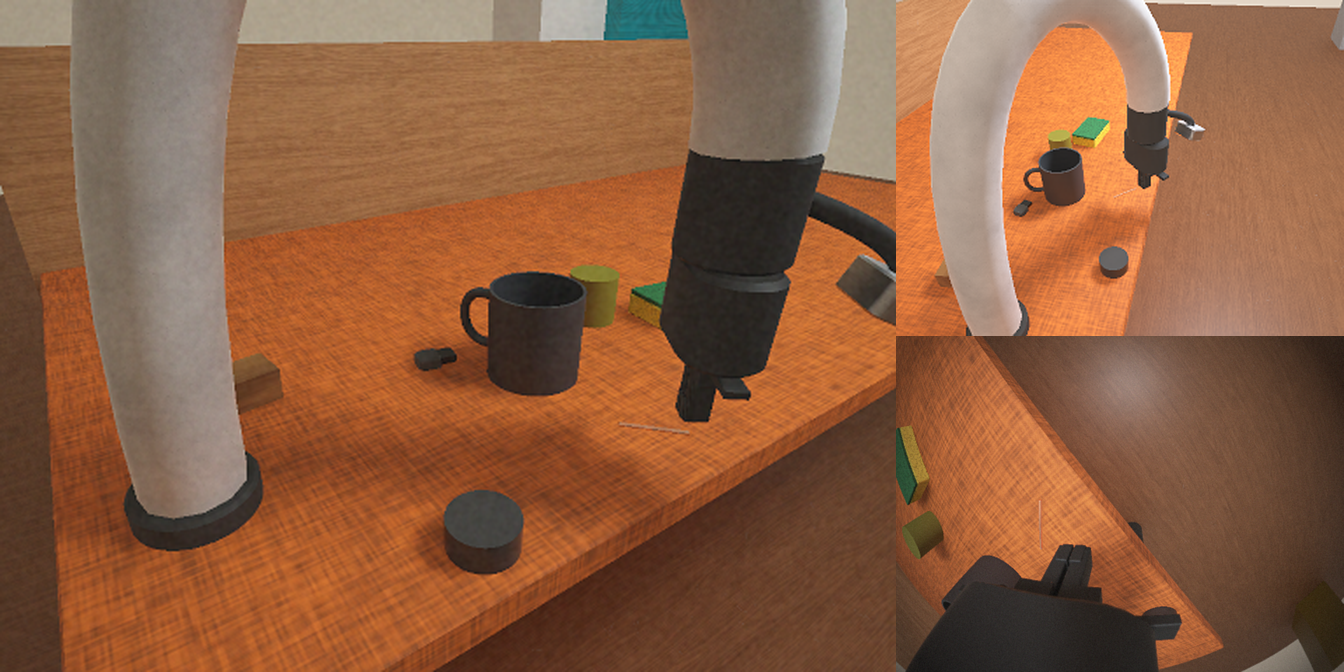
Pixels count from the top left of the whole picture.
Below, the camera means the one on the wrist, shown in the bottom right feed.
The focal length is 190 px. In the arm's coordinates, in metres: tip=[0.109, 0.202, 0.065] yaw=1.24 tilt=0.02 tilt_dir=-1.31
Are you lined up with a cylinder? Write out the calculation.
Cylinder: at (923, 534)
Spot straight below the gripper: (1090, 521)
Error right in the picture ≈ -0.249 m
Error up in the picture ≈ -0.022 m
Picture right, in the arm's axes = (cos(yaw), sin(yaw)) = (cos(1.24), sin(1.24)) = (0.325, 0.946)
Picture up, in the arm's axes = (-sin(yaw), cos(yaw)) = (-0.946, 0.325)
Move = error right × picture right + error up × picture up = -0.249 × (0.325, 0.946) + (-0.022) × (-0.946, 0.325) = (-0.060, -0.243) m
Target = tip + move = (0.109, 0.202) + (-0.060, -0.243) = (0.049, -0.041) m
Distance to move = √((-0.060)² + (-0.243)²) = 0.250 m
Lined up (within 0.02 m)? 0.250 ≥ 0.02, so no
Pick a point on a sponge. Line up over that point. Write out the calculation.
Sponge: at (918, 467)
Spot straight below the gripper: (1090, 521)
Error right in the picture ≈ -0.250 m
Error up in the picture ≈ 0.069 m
Picture right, in the arm's axes = (cos(yaw), sin(yaw)) = (cos(1.24), sin(1.24)) = (0.325, 0.946)
Picture up, in the arm's axes = (-sin(yaw), cos(yaw)) = (-0.946, 0.325)
Move = error right × picture right + error up × picture up = -0.250 × (0.325, 0.946) + 0.069 × (-0.946, 0.325) = (-0.147, -0.214) m
Target = tip + move = (0.109, 0.202) + (-0.147, -0.214) = (-0.038, -0.012) m
Distance to move = √((-0.147)² + (-0.214)²) = 0.260 m
Lined up already (within 0.02 m)? 0.260 ≥ 0.02, so no
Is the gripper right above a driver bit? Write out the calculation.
Driver bit: at (1040, 524)
Spot straight below the gripper: (1090, 521)
Error right in the picture ≈ -0.051 m
Error up in the picture ≈ -0.006 m
Picture right, in the arm's axes = (cos(yaw), sin(yaw)) = (cos(1.24), sin(1.24)) = (0.325, 0.946)
Picture up, in the arm's axes = (-sin(yaw), cos(yaw)) = (-0.946, 0.325)
Move = error right × picture right + error up × picture up = -0.051 × (0.325, 0.946) + (-0.006) × (-0.946, 0.325) = (-0.011, -0.050) m
Target = tip + move = (0.109, 0.202) + (-0.011, -0.050) = (0.098, 0.152) m
Distance to move = √((-0.011)² + (-0.050)²) = 0.051 m
Lined up (within 0.02 m)? 0.051 ≥ 0.02, so no
